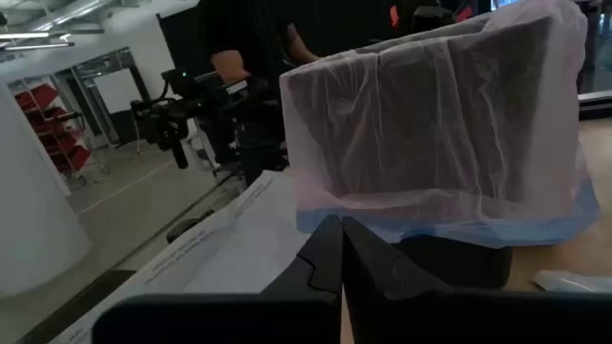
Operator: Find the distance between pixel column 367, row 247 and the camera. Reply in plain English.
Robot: Maybe 7.6 centimetres.
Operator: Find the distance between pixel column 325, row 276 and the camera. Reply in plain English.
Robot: Maybe 6.3 centimetres.
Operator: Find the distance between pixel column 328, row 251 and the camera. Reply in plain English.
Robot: Maybe 7.4 centimetres.
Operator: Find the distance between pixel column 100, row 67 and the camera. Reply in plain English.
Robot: Maybe 453.9 centimetres.
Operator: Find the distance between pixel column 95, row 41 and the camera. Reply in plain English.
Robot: Maybe 453.6 centimetres.
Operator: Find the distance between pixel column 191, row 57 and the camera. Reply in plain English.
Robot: Maybe 295.4 centimetres.
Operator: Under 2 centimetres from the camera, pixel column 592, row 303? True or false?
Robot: false
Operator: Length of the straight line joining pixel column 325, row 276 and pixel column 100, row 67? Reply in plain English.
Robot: Around 563.0 centimetres.
